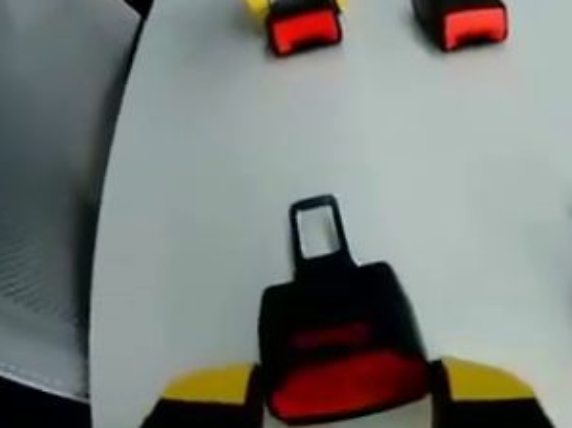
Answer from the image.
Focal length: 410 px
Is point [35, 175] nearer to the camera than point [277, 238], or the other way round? Point [277, 238]
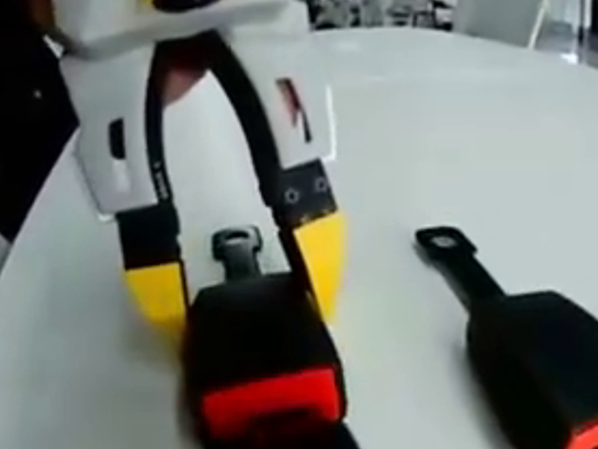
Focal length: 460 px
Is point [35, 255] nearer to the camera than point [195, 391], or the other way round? Point [195, 391]
